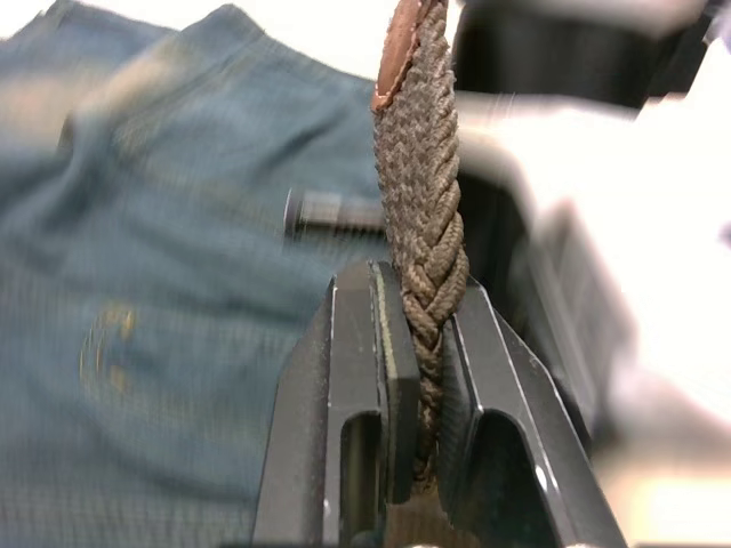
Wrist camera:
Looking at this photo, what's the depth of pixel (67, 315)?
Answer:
21.9 cm.
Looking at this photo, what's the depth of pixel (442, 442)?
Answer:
6.7 cm.
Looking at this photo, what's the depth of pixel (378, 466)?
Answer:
6.0 cm.
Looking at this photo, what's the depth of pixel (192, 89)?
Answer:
33.0 cm.
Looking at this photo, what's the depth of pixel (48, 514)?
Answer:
16.3 cm.
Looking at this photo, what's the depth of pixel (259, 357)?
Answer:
20.4 cm.
